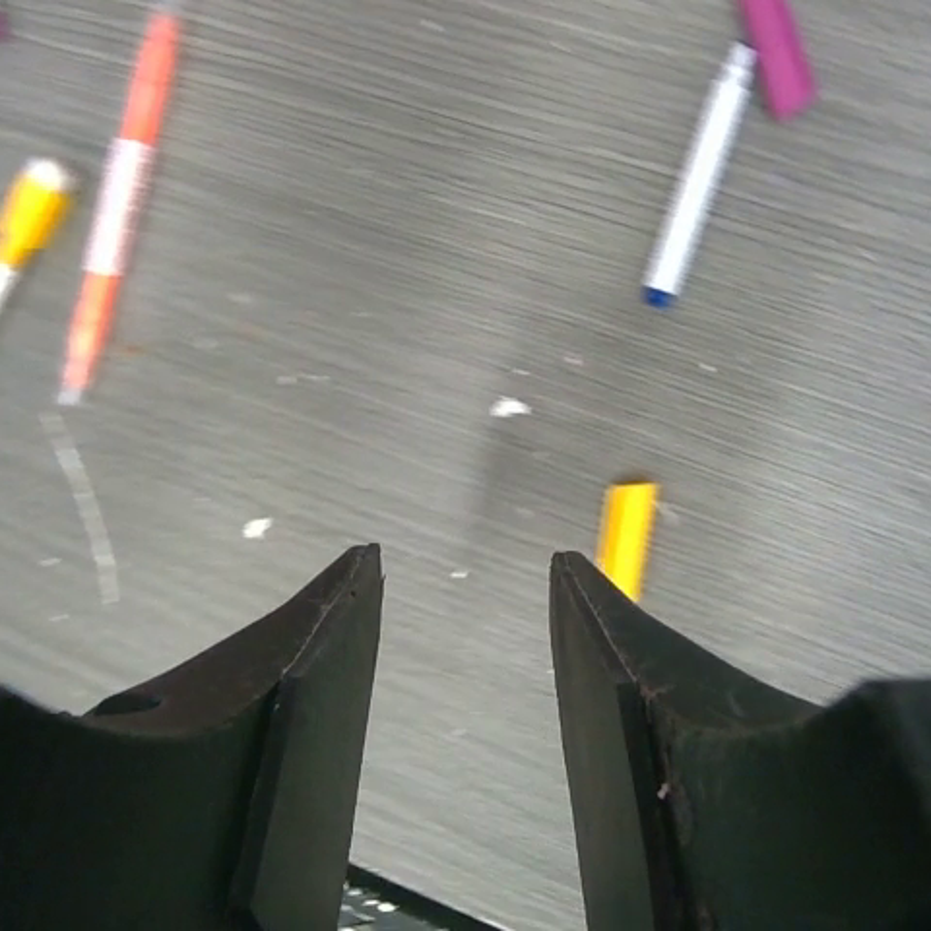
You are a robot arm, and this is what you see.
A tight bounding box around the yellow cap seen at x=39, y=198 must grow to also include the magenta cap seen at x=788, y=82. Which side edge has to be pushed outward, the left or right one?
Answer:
right
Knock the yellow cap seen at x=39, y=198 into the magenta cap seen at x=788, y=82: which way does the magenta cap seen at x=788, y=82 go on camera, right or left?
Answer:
right
